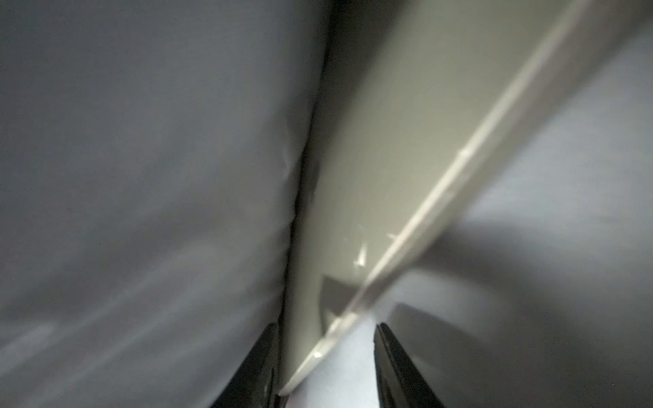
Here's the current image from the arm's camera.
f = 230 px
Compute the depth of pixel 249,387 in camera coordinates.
That's 6 cm.
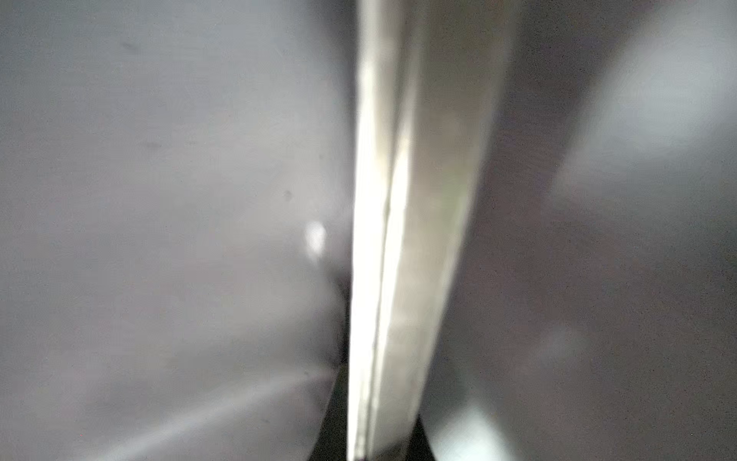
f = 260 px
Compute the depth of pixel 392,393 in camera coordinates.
That's 7 cm.
